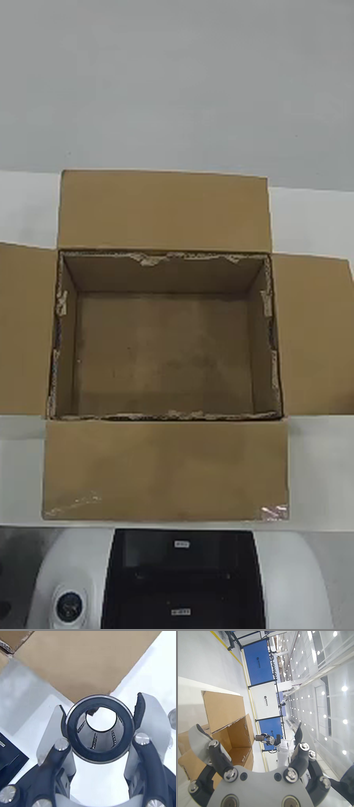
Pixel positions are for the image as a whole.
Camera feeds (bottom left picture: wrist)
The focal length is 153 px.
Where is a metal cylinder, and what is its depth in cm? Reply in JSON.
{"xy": [72, 733], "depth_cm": 10.1}
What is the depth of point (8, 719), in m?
0.325
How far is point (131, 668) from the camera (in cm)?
19.3
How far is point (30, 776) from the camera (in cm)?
7.9
